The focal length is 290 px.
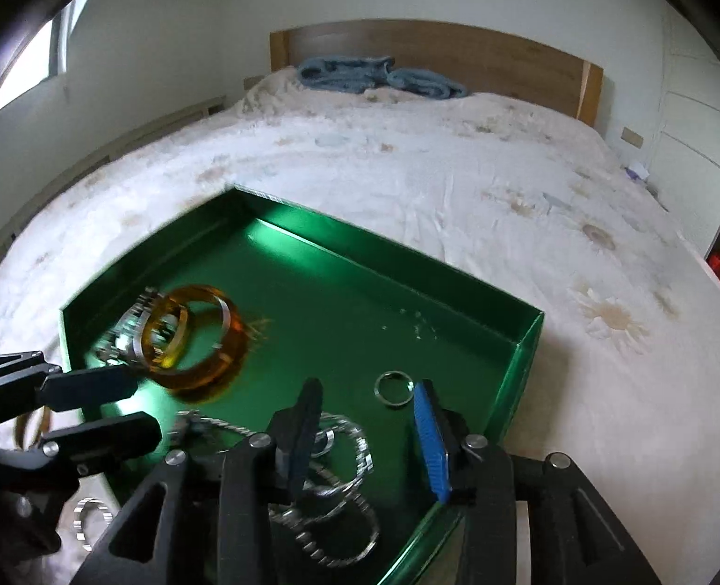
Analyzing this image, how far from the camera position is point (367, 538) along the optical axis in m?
0.090

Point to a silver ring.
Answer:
[393, 388]

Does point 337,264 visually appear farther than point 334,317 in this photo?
Yes

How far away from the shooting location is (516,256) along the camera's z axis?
226 millimetres

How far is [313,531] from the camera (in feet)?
0.302

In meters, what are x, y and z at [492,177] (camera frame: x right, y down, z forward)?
(0.192, -0.172, 0.369)

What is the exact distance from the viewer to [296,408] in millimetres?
91

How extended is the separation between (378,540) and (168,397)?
139mm

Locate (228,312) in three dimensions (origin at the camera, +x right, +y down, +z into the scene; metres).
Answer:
(-0.080, 0.011, 0.163)

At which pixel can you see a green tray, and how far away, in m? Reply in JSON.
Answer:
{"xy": [530, 338], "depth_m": 0.141}

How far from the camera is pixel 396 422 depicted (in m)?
0.134

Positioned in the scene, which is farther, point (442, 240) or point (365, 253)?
point (442, 240)

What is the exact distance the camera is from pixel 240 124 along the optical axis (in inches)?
32.23

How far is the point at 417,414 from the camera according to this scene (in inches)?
4.16

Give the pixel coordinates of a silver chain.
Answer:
(364, 509)

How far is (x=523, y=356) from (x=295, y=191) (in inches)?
11.48

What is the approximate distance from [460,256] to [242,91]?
2.083m

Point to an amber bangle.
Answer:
[198, 338]

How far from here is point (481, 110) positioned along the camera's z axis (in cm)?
86.8

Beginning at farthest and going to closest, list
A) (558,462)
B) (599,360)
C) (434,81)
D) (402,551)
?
(434,81)
(599,360)
(402,551)
(558,462)

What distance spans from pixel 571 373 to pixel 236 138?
0.785 m
